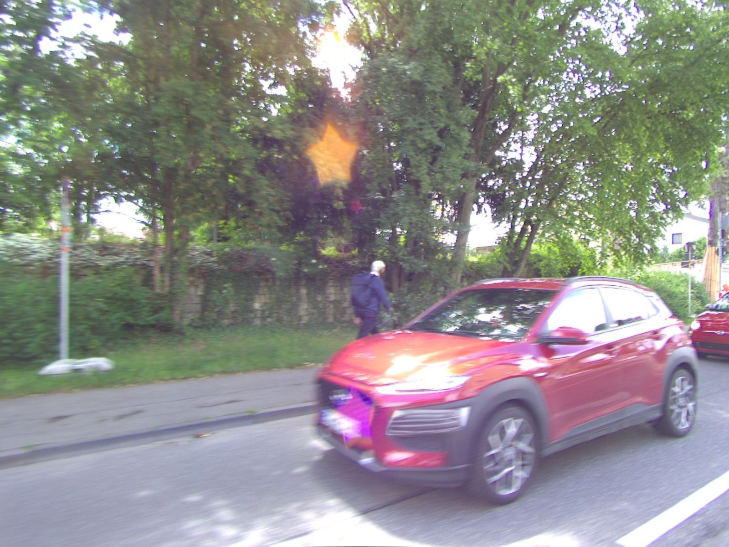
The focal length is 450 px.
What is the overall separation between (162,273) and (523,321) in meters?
7.31

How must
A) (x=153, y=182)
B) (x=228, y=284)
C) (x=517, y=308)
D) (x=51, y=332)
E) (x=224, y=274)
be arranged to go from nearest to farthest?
(x=517, y=308), (x=51, y=332), (x=153, y=182), (x=228, y=284), (x=224, y=274)

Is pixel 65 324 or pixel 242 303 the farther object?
pixel 242 303

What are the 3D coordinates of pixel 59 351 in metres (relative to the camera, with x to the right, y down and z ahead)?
(-4.62, 1.13, 6.73)

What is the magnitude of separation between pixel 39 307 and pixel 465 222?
9.05m

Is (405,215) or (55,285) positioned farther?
(405,215)

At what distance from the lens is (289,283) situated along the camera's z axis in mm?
11976

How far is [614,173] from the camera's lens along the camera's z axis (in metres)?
14.3

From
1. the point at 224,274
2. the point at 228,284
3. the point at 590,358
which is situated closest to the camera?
the point at 590,358

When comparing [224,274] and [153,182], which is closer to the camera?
[153,182]

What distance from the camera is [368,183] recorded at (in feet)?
32.8

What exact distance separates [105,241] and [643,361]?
10238 millimetres

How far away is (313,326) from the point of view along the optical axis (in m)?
11.2

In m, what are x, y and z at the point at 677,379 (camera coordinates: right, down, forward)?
(3.20, 1.04, 4.61)

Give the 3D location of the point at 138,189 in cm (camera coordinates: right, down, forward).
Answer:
(-413, -146, 816)

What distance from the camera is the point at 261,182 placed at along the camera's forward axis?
796 cm

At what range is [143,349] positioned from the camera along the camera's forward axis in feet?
24.3

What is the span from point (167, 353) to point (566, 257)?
1586 cm

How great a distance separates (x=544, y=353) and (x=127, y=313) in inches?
293

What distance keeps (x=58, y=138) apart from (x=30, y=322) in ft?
8.50

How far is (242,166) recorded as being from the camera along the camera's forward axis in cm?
772

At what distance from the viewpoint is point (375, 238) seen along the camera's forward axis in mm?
9758

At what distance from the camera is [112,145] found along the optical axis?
7.85m
